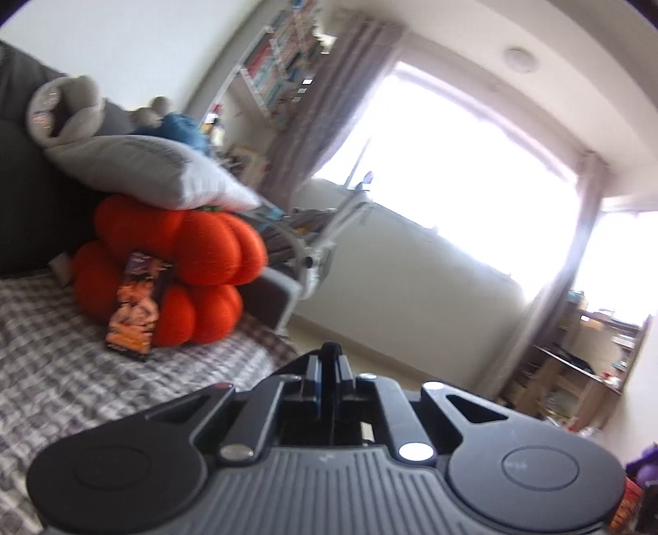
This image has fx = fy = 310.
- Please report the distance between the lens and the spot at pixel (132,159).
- ~0.39 m.
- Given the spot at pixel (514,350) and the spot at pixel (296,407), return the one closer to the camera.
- The spot at pixel (296,407).
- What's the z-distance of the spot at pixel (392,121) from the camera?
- ~2.21 m.
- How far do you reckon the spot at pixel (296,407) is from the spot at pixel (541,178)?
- ~3.10 m.
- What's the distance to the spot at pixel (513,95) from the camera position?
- ~1.90 m.
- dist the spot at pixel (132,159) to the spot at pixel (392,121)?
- ~2.33 m.
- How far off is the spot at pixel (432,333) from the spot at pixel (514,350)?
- ~0.73 m.
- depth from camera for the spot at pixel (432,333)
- ~2.35 m.
